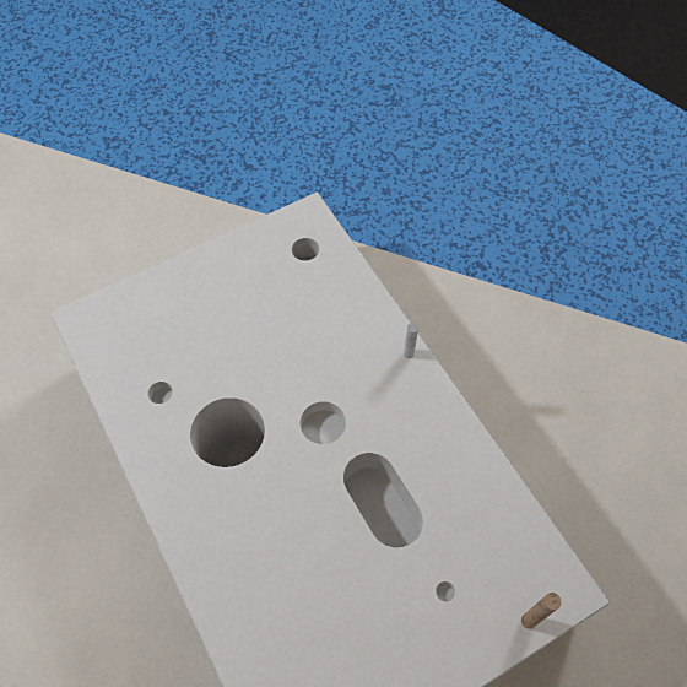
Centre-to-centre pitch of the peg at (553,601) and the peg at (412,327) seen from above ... 10.9 cm
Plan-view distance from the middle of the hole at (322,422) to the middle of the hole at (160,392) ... 6.5 cm
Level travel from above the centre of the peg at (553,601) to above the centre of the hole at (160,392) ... 16.0 cm
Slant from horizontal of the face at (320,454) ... 0°
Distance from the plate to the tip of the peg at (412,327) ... 2.2 cm
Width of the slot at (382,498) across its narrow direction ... 1.9 cm
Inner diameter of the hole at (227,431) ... 2.8 cm
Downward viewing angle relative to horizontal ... 61°
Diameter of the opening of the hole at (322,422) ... 1.8 cm
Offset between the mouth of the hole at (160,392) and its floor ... 0.6 cm
